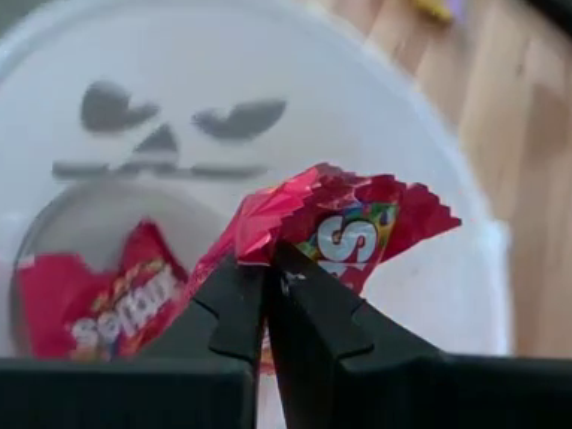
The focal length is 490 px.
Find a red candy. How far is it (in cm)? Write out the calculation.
Position in the image: (94, 313)
Endpoints: (27, 325), (186, 272)
Span in the image = √((186 − 27)² + (325 − 272)²) = 168 px
Real span ≈ 6.4 cm
Distance = focal length × real span ÷ span in the image = 490 × 6.4 ÷ 168 = 18.7 cm
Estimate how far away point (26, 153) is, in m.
0.136
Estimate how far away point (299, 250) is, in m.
0.100
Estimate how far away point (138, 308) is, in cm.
18.2
